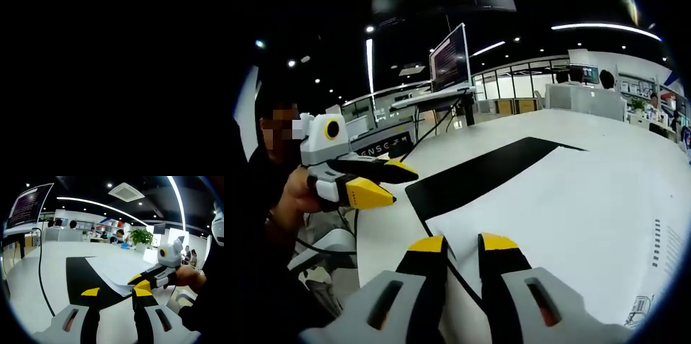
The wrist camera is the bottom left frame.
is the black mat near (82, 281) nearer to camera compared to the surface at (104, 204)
Yep

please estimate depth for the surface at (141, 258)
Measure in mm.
568

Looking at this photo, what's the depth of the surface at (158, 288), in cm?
19.5

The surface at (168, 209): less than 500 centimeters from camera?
Yep

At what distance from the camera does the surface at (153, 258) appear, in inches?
27.4

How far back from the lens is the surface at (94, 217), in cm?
478.8

